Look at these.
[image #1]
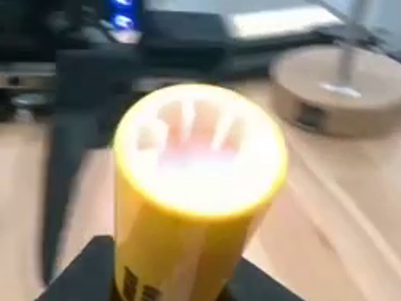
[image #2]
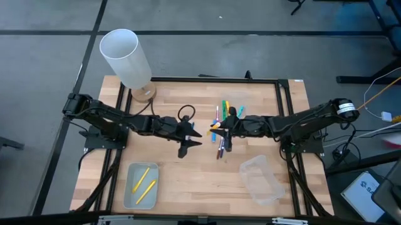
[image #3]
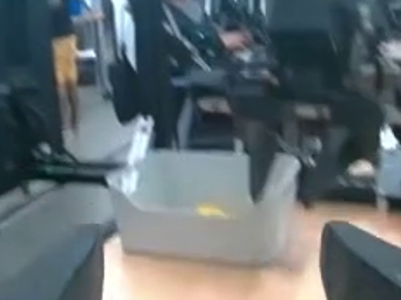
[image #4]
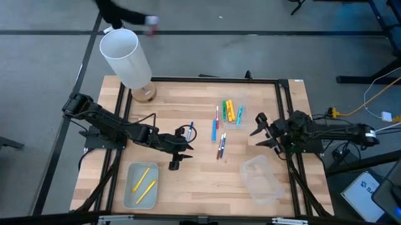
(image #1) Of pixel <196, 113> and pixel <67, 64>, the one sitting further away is pixel <67, 64>.
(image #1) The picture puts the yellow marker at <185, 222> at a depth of 0.059 metres.
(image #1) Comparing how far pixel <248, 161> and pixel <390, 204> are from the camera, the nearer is pixel <248, 161>.
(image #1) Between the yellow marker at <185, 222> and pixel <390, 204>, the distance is 0.458 metres.
